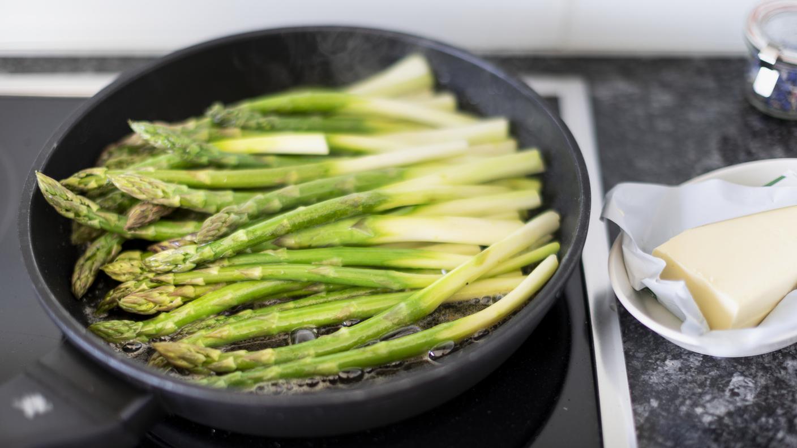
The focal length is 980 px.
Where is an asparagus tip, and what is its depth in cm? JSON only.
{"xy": [187, 354], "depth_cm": 44.2}
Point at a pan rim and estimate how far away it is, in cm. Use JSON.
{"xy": [317, 396], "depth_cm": 40.2}
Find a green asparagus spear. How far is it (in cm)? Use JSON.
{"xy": [375, 323], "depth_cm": 45.2}
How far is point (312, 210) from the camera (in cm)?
47.9
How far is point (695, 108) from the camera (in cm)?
60.7
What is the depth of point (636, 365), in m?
0.479
